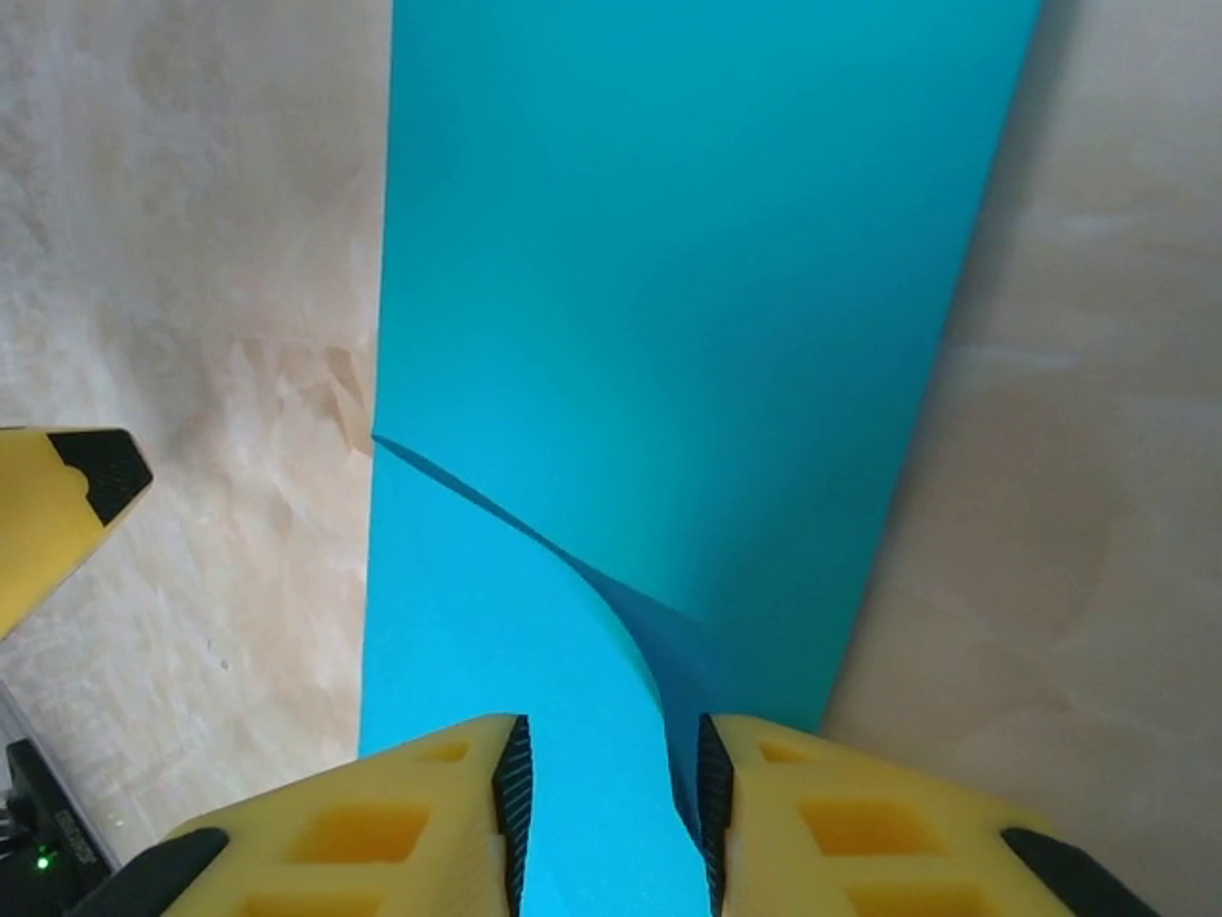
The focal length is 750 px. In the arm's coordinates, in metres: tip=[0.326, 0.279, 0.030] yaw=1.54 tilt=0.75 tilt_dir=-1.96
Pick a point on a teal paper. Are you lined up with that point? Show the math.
Teal paper: at (680, 218)
Where the gripper would land if lowered vertically: (698, 695)
Gap right in the picture ≈ -0.003 m
Gap up in the picture ≈ 0.064 m
Picture right, in the arm's axes = (cos(yaw), sin(yaw)) = (cos(1.54), sin(1.54)) = (0.031, 1.000)
Picture up, in the arm's axes = (-sin(yaw), cos(yaw)) = (-1.000, 0.031)
Move = gap right × picture right + gap up × picture up = -0.003 × (0.031, 1.000) + 0.064 × (-1.000, 0.031) = (-0.064, -0.001) m
Target = tip + move = (0.326, 0.279) + (-0.064, -0.001) = (0.262, 0.278) m
Length of the move = √((-0.064)² + (-0.001)²) = 0.064 m
Lined up (within 0.02 m)? 0.064 ≥ 0.02, so no
